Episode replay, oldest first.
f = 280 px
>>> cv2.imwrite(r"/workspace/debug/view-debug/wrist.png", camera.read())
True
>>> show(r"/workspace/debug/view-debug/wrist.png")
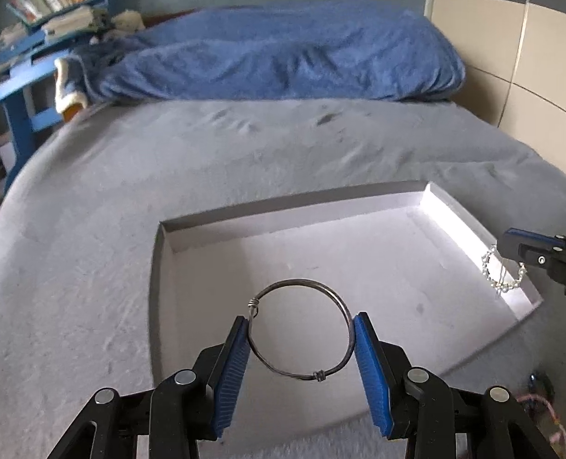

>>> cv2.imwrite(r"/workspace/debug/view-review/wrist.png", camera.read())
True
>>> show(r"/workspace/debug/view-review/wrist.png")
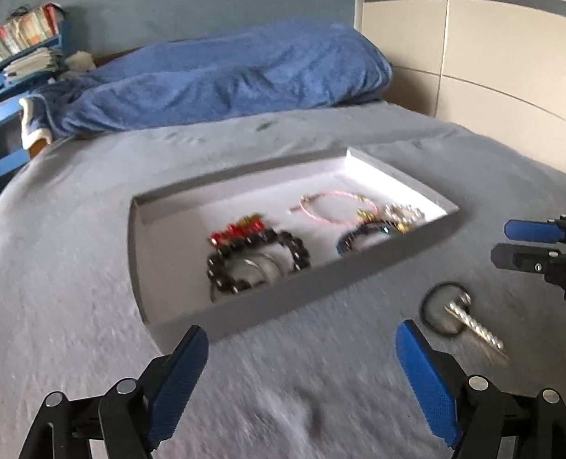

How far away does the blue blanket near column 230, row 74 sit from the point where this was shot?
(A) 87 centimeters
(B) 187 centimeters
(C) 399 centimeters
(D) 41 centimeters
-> A
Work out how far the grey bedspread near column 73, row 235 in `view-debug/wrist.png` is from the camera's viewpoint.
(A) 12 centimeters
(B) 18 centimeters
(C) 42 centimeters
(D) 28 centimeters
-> D
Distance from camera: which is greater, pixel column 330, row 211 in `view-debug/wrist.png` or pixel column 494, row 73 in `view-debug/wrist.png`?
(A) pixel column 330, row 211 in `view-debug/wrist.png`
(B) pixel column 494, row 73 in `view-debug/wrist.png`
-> B
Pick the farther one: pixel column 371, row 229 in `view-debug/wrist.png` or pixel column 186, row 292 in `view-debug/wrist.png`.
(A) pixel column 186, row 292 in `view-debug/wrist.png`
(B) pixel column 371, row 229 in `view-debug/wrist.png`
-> B
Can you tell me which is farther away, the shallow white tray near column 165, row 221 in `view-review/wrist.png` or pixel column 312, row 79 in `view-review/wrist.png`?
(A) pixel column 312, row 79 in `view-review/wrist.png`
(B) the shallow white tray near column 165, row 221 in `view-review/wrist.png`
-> A
